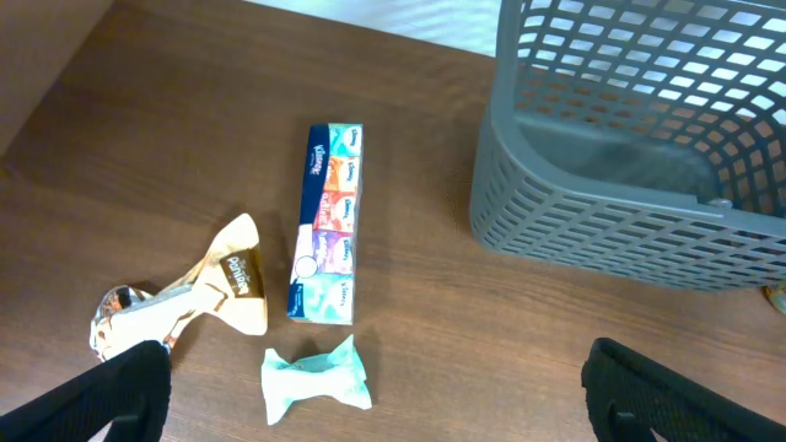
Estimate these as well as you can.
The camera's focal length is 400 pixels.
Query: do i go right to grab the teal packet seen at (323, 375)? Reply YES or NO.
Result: NO
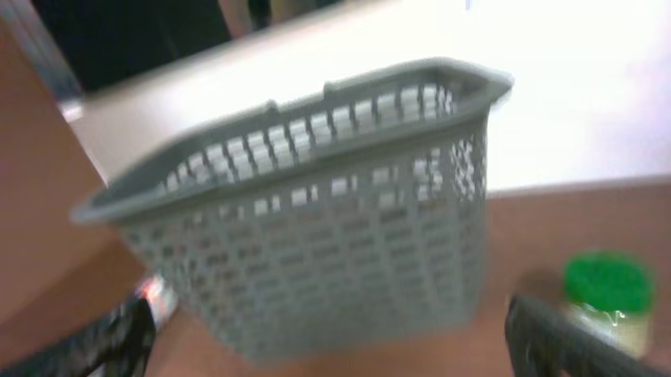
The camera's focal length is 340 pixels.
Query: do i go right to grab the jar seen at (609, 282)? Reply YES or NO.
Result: YES
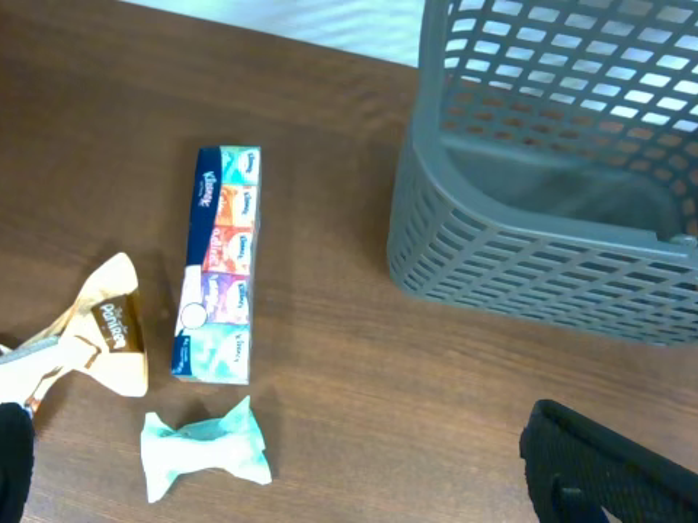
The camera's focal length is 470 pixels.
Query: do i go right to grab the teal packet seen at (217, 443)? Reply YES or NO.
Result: NO
